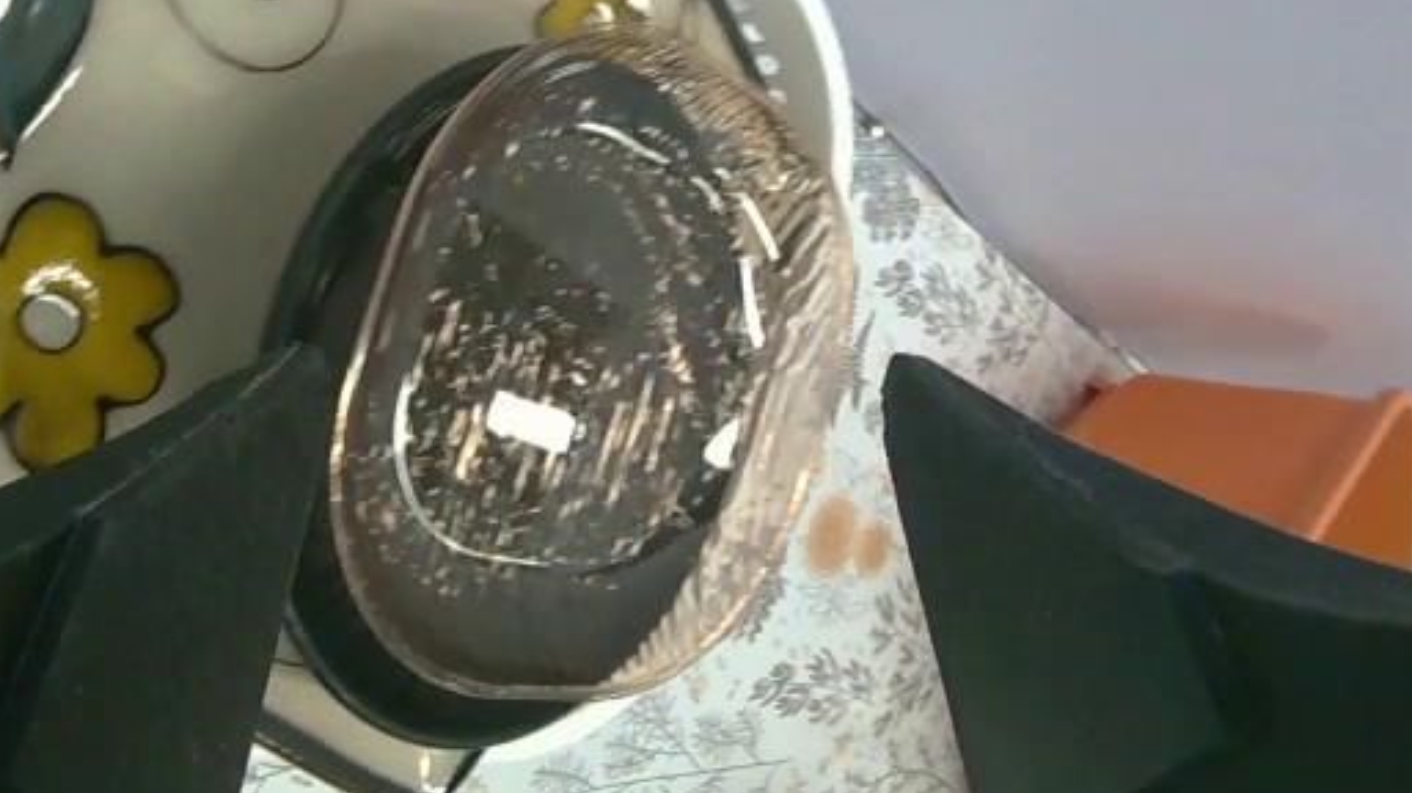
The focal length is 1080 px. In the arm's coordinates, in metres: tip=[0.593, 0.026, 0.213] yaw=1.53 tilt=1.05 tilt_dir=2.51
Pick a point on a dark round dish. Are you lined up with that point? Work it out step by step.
Dark round dish: pixel (323, 284)
Spot straight below the gripper: (370, 329)
Offset right in the picture ≈ -0.008 m
Offset up in the picture ≈ 0.008 m
Picture right, in the arm's axes = (cos(yaw), sin(yaw)) = (cos(1.53), sin(1.53)) = (0.041, 0.999)
Picture up, in the arm's axes = (-sin(yaw), cos(yaw)) = (-0.999, 0.041)
Move = offset right × picture right + offset up × picture up = -0.008 × (0.041, 0.999) + 0.008 × (-0.999, 0.041) = (-0.008, -0.008) m
New position = tip + move = (0.593, 0.026) + (-0.008, -0.008) = (0.585, 0.018) m
Length of the move = √((-0.008)² + (-0.008)²) = 0.011 m
Lined up (within 0.02 m)? 0.011 < 0.02, so yes
